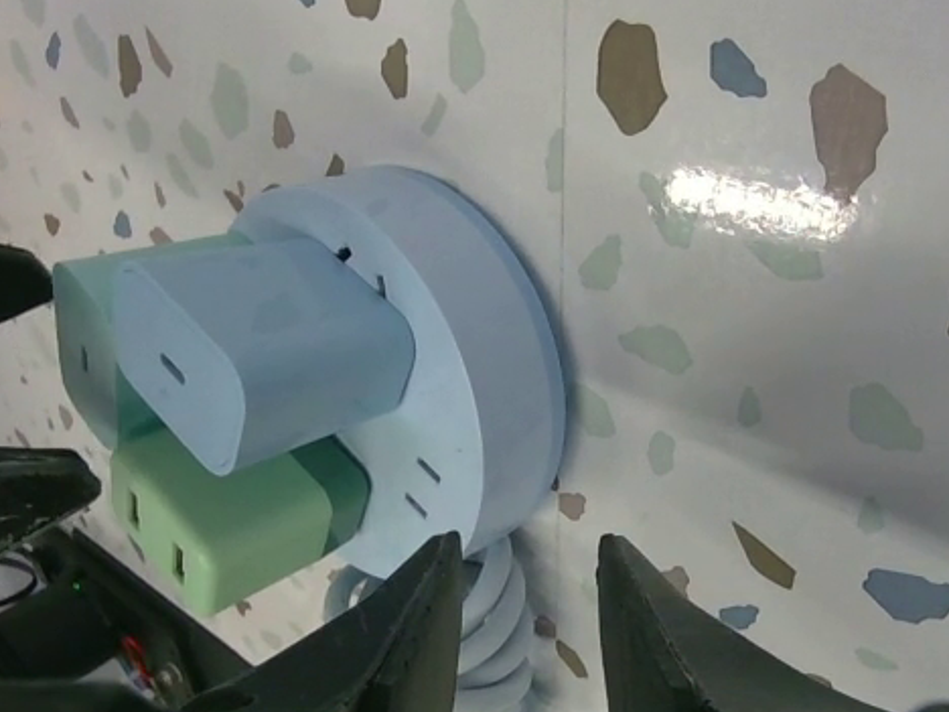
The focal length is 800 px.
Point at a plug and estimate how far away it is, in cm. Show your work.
Pixel: (224, 536)
Edge pixels: (138, 543), (335, 442)
Size in the image = √((335 − 138)² + (543 − 442)²) = 221 px
Physical size ≈ 4.9 cm
Distance from the camera = focal length × physical size / size in the image = 800 × 4.9 / 221 = 17.7 cm
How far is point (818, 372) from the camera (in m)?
0.148
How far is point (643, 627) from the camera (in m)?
0.097
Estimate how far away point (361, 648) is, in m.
0.091
